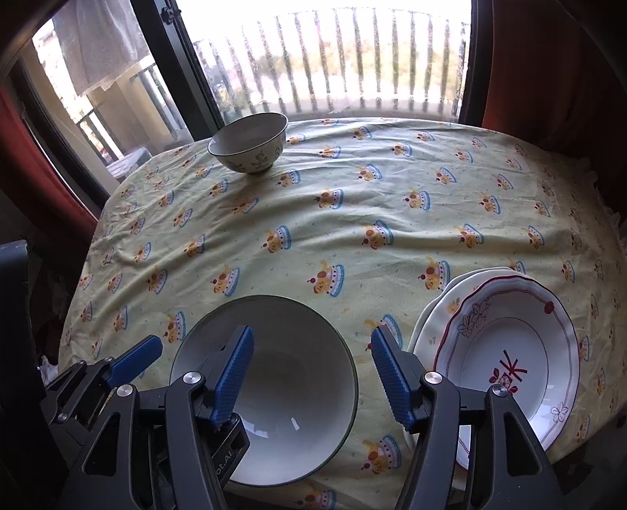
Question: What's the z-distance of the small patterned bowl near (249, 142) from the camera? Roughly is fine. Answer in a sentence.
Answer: The camera sees the small patterned bowl near (249, 142) at a depth of 36 centimeters.

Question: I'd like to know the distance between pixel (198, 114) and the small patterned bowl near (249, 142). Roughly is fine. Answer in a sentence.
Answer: The actual distance between pixel (198, 114) and the small patterned bowl near (249, 142) is close to 35 centimeters.

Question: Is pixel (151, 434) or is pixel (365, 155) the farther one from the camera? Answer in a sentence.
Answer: Of pixel (151, 434) and pixel (365, 155), the one farther from the camera is pixel (365, 155).

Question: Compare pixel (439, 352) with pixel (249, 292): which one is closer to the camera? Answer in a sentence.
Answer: Looking at pixel (439, 352) and pixel (249, 292), the camera sits closer to pixel (439, 352).

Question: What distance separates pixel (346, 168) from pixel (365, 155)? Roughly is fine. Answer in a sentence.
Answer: In the real scene, pixel (346, 168) and pixel (365, 155) are separated by 5 centimeters, point to point.

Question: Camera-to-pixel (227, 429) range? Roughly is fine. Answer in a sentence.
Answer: The z-distance from the camera to pixel (227, 429) is 7 centimeters.

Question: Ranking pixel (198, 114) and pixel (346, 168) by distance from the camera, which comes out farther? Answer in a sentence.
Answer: Comparing how far pixel (198, 114) and pixel (346, 168) are from the camera, the farther is pixel (198, 114).

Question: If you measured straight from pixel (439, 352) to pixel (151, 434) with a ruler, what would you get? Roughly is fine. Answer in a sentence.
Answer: Between pixel (439, 352) and pixel (151, 434), the distance is 18 centimeters.

